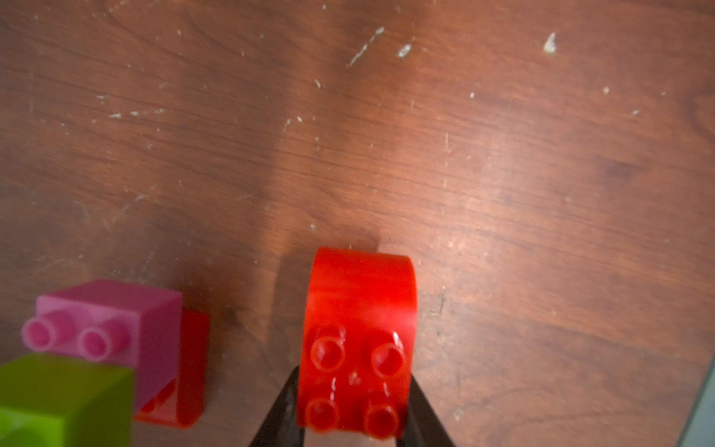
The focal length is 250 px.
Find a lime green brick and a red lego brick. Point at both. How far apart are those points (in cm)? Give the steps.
Lime green brick: at (65, 398), depth ~ 6.1 cm
Red lego brick: at (353, 349), depth ~ 6.9 cm
Difference in the image plane ~ 7.2 cm
Depth difference = 6.9 - 6.1 = 0.8 cm
Distance = sqrt(difference in the image plane**2 + depth difference**2) = sqrt(7.2**2 + 0.8**2) = 7.2 cm
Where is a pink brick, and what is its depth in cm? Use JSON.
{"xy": [110, 322], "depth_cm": 7.5}
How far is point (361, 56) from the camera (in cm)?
10.2
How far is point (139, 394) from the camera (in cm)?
7.9
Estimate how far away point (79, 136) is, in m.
0.111
